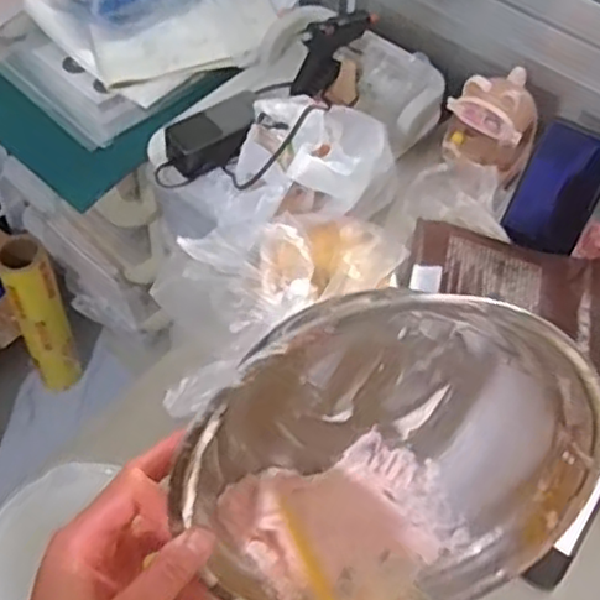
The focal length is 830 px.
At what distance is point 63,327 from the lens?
1.435 meters

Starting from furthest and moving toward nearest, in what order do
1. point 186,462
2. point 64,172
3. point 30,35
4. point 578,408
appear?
point 30,35
point 64,172
point 578,408
point 186,462

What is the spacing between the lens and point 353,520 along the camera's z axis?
20.59 inches

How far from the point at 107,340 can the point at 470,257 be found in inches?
37.77

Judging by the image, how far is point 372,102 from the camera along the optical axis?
1.003 metres

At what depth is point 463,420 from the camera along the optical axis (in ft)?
1.724

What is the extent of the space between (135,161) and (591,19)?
585 millimetres

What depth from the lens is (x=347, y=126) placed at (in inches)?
36.57

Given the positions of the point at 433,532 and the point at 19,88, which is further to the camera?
the point at 19,88

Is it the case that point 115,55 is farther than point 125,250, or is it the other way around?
point 125,250

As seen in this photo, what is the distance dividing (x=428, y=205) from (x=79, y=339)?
0.916 meters

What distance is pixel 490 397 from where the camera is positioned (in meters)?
0.519

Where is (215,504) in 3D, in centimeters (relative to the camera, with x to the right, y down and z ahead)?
(-4.7, 11.2, 46.9)

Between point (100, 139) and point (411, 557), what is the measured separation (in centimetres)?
70.1

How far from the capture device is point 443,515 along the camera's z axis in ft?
1.722

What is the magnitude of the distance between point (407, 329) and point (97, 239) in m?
0.865

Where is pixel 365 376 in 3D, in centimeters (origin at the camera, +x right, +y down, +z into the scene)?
(3.8, 4.4, 49.0)

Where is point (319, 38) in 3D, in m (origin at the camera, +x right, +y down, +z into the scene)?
(0.023, -0.304, 0.955)

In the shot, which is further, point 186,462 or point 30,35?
point 30,35

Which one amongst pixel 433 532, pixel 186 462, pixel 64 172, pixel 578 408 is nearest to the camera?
pixel 186 462

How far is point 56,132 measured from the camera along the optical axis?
1.045 metres

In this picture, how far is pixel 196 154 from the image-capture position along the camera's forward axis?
3.130 ft

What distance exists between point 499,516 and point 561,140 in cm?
45.6
